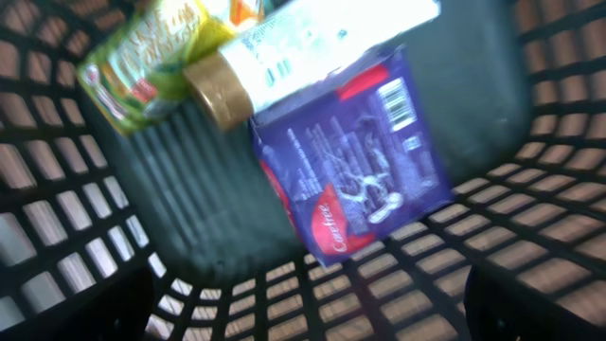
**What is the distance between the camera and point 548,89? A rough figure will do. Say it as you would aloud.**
two hundred forty-six millimetres

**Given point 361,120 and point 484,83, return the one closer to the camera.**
point 361,120

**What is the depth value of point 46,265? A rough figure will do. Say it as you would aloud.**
one hundred seventy-six millimetres

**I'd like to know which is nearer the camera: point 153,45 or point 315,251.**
point 153,45

